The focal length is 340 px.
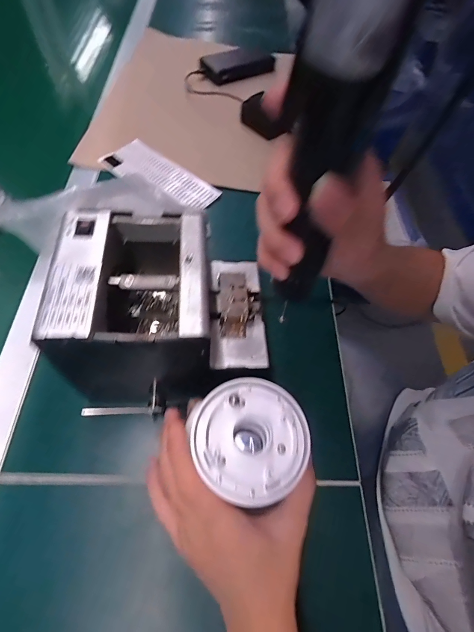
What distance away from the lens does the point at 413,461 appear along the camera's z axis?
14.66 inches

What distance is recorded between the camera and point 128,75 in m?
0.841

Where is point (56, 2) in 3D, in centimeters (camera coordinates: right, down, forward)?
(-66.7, -115.8, 124.0)

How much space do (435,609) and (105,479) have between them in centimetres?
34.9

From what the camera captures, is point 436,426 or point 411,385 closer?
point 436,426

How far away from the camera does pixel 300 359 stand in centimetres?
41.7

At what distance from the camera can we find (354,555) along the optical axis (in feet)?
1.094

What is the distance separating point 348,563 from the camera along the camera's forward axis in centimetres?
33.1

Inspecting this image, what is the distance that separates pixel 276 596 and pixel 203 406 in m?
0.131

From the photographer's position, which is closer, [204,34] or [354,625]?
[354,625]

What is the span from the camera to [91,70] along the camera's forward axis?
151.1cm

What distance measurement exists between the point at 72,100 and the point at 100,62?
9.74 inches

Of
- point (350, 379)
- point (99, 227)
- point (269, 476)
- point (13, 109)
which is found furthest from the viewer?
point (13, 109)

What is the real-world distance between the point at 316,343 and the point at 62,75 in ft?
5.872

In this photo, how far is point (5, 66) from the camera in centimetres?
141.3

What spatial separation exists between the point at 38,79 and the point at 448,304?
1905 mm

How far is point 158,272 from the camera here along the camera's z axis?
33.9cm

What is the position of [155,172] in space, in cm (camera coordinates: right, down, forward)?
(-13.2, -23.3, 54.4)

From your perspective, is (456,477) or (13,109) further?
(13,109)

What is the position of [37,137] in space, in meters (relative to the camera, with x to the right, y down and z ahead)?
(-1.023, -0.915, 1.726)

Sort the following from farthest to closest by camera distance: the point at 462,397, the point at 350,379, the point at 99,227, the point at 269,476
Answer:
the point at 350,379 → the point at 462,397 → the point at 99,227 → the point at 269,476

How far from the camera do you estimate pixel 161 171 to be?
0.543 meters

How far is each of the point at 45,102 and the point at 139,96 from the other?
3.504 ft
